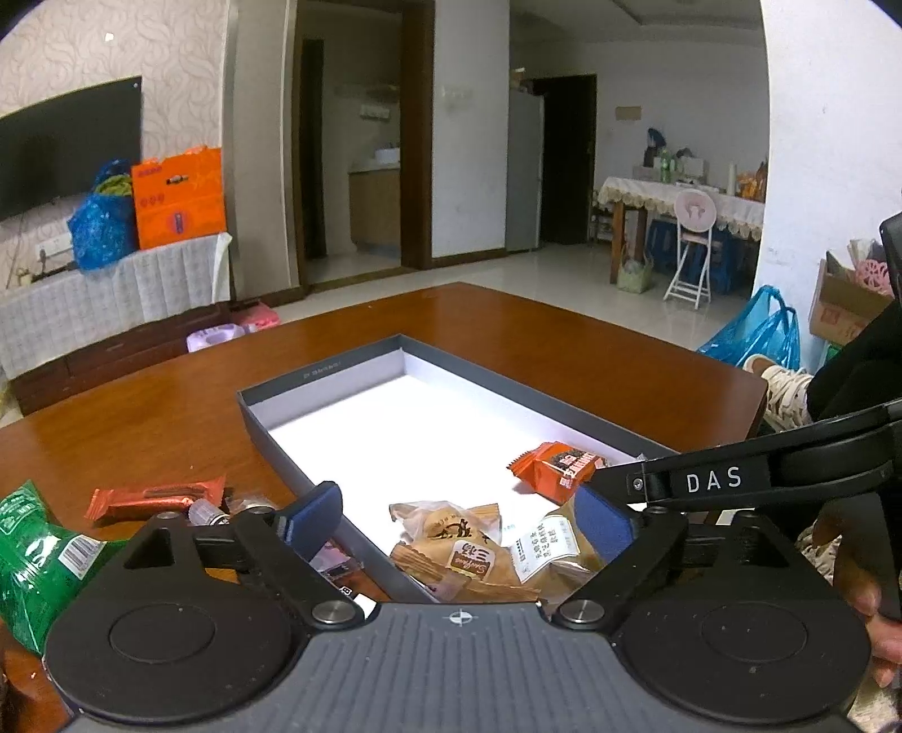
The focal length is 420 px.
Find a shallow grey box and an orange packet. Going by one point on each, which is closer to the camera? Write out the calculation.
Shallow grey box: at (333, 364), depth ≈ 36.2 cm
Orange packet: at (558, 463), depth ≈ 25.2 cm
Comparison: 25.2 < 36.2
Answer: orange packet
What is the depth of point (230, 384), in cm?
41.6
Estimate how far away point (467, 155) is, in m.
2.771
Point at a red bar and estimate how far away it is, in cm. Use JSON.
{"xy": [155, 499], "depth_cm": 22.7}
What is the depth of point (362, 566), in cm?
20.3
